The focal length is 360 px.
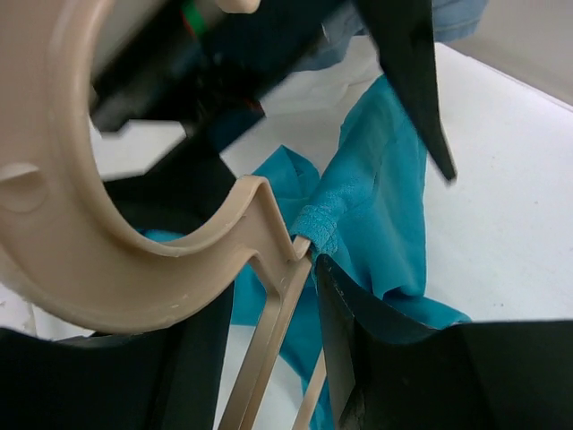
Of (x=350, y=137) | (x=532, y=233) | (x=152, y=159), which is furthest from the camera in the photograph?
(x=152, y=159)

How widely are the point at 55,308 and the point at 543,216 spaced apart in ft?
1.473

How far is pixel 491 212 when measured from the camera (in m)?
0.386

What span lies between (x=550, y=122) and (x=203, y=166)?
48.3cm

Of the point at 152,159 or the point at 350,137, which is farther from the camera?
the point at 152,159

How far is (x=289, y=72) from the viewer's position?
16.2 cm

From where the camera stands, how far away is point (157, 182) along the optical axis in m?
0.145

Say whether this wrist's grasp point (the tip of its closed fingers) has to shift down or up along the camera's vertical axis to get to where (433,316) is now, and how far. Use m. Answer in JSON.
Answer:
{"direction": "down", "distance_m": 0.059}

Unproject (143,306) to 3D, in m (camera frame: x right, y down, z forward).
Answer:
(-0.026, 0.016, 0.064)

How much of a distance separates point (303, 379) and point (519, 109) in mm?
450

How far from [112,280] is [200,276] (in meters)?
0.022

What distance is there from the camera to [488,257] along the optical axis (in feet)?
1.170

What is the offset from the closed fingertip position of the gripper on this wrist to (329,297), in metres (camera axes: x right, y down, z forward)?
(0.017, 0.003, -0.050)

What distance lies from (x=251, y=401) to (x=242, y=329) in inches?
9.55

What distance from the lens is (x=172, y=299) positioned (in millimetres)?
70

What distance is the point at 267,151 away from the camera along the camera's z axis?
48.2 centimetres

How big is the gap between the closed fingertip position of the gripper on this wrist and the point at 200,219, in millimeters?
40

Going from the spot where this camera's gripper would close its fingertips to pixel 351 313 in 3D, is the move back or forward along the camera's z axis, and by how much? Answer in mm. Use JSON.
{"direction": "back", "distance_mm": 64}

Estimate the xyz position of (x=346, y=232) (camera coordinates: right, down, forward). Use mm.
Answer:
(26, 7, 160)

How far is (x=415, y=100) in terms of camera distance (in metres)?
0.133

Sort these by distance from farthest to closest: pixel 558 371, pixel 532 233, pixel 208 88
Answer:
pixel 532 233 → pixel 208 88 → pixel 558 371

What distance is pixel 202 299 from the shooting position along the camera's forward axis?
0.076 meters

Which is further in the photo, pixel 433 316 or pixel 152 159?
pixel 152 159

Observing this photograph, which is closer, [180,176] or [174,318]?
[174,318]

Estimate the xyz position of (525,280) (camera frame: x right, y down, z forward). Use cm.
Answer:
(22.9, 6.1, 33.8)

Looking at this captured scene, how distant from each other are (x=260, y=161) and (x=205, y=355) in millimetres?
395

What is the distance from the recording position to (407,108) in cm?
13.5
